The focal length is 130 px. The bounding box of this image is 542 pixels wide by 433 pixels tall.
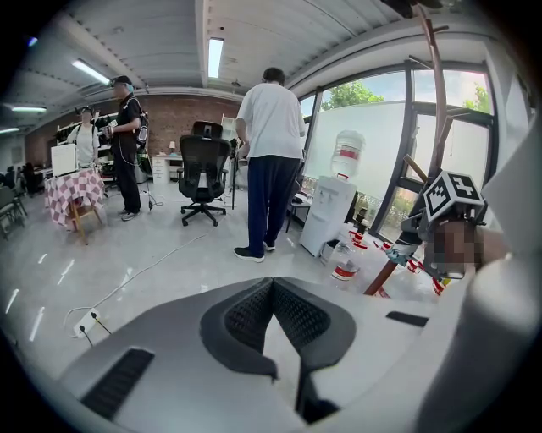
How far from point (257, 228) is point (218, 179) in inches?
33.02

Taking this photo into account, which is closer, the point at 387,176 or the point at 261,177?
the point at 261,177

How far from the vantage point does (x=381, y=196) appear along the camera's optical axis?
1201mm

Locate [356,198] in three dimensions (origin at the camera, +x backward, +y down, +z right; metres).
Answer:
(-1.421, -0.235, 1.069)

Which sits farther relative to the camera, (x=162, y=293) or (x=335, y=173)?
(x=335, y=173)

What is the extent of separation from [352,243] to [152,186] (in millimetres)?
3971

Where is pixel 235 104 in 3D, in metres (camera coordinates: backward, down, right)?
(-2.880, -3.218, -1.033)

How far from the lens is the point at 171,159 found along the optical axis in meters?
2.646

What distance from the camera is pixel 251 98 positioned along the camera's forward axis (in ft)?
2.381

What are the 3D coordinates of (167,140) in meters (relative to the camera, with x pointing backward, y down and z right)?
(-2.693, -2.150, -2.921)

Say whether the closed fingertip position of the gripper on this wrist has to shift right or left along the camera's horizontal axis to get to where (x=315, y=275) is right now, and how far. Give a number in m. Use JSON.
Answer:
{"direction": "right", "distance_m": 0.409}

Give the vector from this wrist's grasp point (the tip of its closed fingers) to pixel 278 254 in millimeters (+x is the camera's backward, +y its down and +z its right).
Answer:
(-1205, 338, 64)

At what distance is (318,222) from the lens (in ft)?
4.215

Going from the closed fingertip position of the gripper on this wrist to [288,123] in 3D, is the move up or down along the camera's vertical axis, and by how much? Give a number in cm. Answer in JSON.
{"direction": "up", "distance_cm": 69.2}

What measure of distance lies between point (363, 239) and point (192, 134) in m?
2.007

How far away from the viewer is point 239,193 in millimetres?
3059

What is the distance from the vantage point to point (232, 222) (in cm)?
171.6

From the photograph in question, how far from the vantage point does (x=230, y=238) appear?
1386 mm

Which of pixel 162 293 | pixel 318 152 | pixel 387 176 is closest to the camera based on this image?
pixel 162 293

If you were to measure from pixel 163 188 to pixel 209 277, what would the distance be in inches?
112.39

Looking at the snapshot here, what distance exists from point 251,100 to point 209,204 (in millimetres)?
1731

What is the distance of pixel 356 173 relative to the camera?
3.545 feet

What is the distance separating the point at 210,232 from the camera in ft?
4.629

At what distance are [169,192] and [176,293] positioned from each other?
8.072 feet

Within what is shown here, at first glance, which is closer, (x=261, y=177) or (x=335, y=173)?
(x=261, y=177)

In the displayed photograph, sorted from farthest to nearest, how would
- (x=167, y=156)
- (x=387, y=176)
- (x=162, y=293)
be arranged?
(x=167, y=156)
(x=387, y=176)
(x=162, y=293)

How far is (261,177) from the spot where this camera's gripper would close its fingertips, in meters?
0.820
